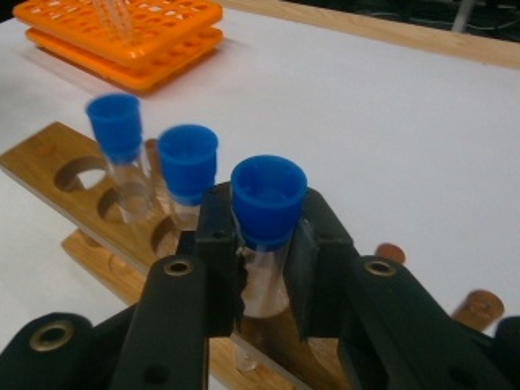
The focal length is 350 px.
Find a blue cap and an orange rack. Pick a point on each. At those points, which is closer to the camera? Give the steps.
Blue cap: at (187, 143), depth ≈ 8.1 cm
Orange rack: at (174, 36), depth ≈ 32.7 cm
Depths: 8.1 < 32.7
Closer: blue cap
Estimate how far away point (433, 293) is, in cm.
18.6
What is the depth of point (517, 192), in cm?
22.3
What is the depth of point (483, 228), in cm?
20.9
